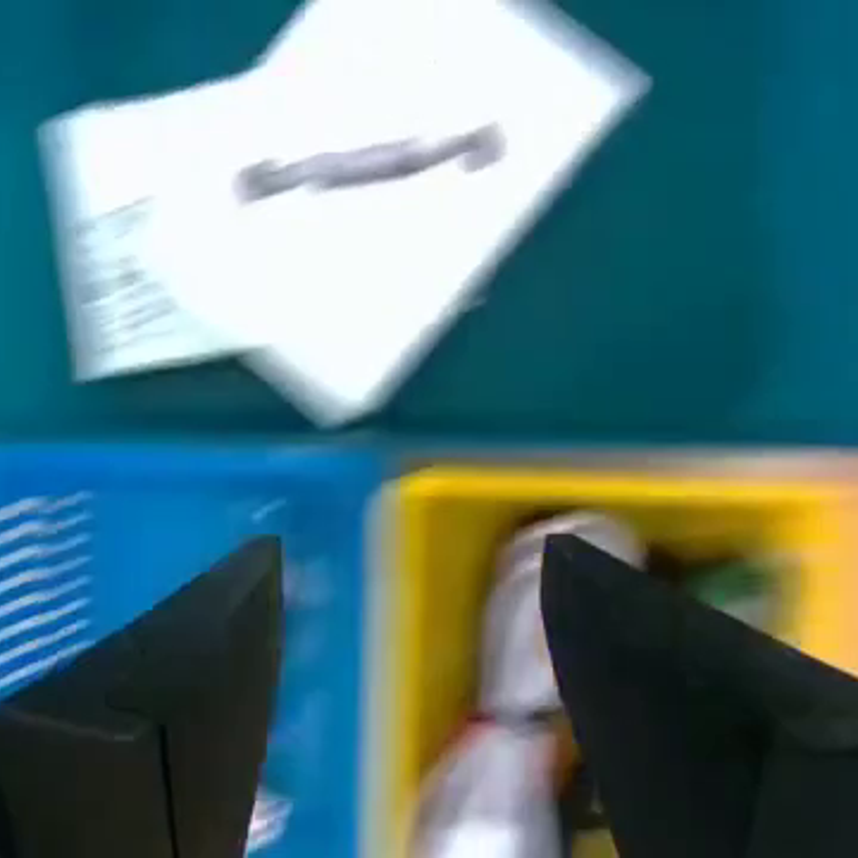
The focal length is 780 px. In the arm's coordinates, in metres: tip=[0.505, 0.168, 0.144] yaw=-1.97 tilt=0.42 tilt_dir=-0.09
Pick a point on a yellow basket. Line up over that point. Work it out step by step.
Yellow basket: pixel (463, 504)
Where the gripper would land: (437, 529)
Gap right in the picture: about 0.006 m
Gap up in the picture: about 0.006 m
Picture right, in the arm's axes = (cos(yaw), sin(yaw)) = (cos(-1.97), sin(-1.97)) = (-0.389, -0.921)
Picture up, in the arm's axes = (-sin(yaw), cos(yaw)) = (0.921, -0.389)
Move = gap right * picture right + gap up * picture up = 0.006 * (-0.389, -0.921) + 0.006 * (0.921, -0.389) = (0.003, -0.008) m
Target = tip + move = (0.505, 0.168) + (0.003, -0.008) = (0.508, 0.160) m
Distance to move = sqrt(0.003^2 + (-0.008)^2) = 0.009 m
Lined up already (within 0.02 m)? 0.009 < 0.02, so yes
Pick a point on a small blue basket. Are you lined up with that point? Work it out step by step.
Small blue basket: pixel (101, 520)
Where the gripper would land: (437, 529)
Gap right in the picture: about -0.112 m
Gap up in the picture: about 0.000 m
Picture right, in the arm's axes = (cos(yaw), sin(yaw)) = (cos(-1.97), sin(-1.97)) = (-0.389, -0.921)
Picture up, in the arm's axes = (-sin(yaw), cos(yaw)) = (0.921, -0.389)
Move = gap right * picture right + gap up * picture up = -0.112 * (-0.389, -0.921) + 0.000 * (0.921, -0.389) = (0.044, 0.103) m
Target = tip + move = (0.505, 0.168) + (0.044, 0.103) = (0.549, 0.271) m
Distance to move = sqrt(0.044^2 + 0.103^2) = 0.112 m
Lined up (within 0.02 m)? 0.112 >= 0.02, so no
